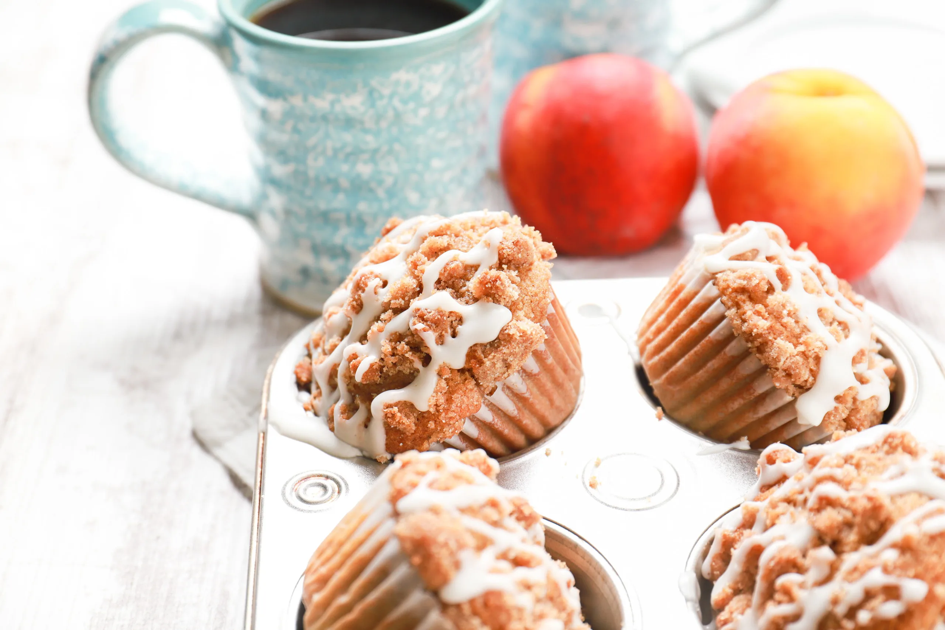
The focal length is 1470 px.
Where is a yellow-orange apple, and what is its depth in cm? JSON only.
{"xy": [817, 166], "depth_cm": 48.2}
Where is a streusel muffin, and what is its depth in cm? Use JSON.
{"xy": [446, 342], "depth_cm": 37.5}
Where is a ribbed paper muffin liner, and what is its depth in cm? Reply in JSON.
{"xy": [714, 368], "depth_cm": 40.1}
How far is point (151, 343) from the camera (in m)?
0.52
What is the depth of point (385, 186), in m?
0.49
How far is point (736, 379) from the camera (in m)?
0.40
